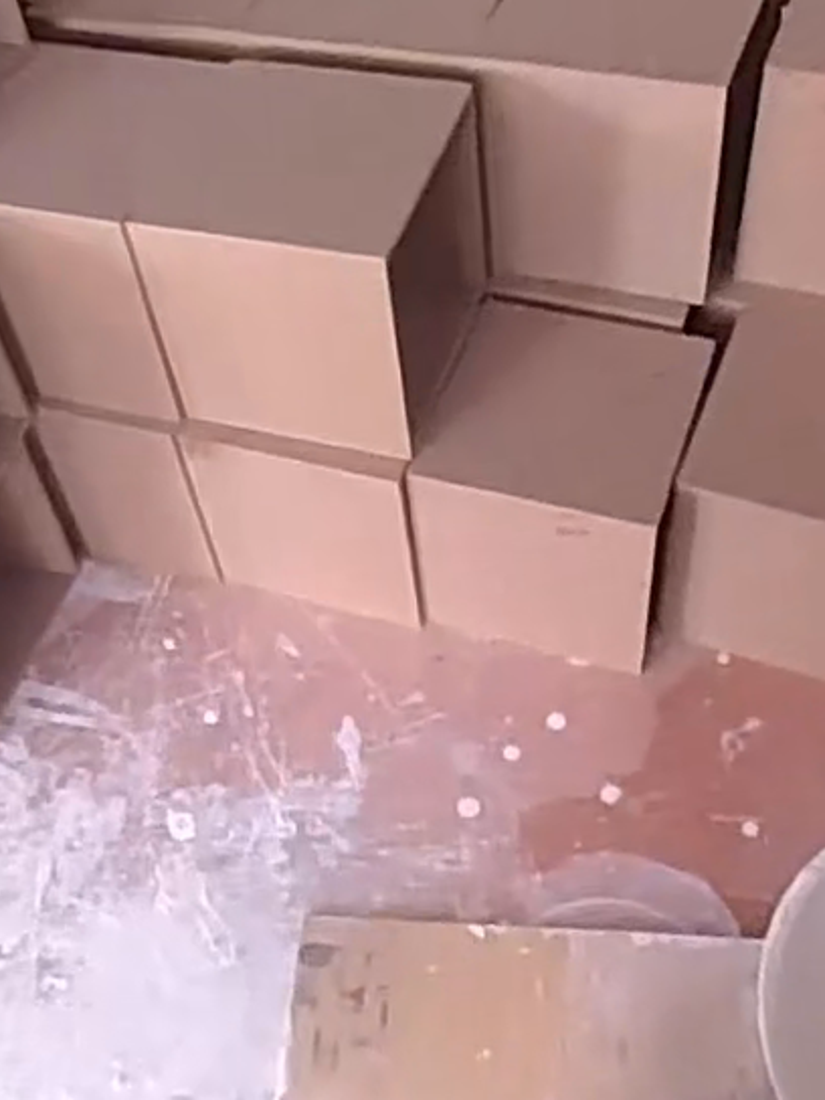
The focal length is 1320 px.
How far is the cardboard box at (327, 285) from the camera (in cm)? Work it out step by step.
Edge pixels: (310, 67), (310, 442)
Physical span ≈ 15.8 cm
Span in pixels = 442 − 67 = 375 px
Distance = focal length × physical span ÷ span in pixels = 1320 × 15.8 ÷ 375 = 55.6 cm
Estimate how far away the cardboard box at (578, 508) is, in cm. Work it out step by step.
Edge pixels: (583, 316), (508, 643)
Physical span ≈ 15.5 cm
Span in pixels = √((583 − 508)² + (643 − 316)²) = 335 px
Distance = focal length × physical span ÷ span in pixels = 1320 × 15.5 ÷ 335 = 61.1 cm
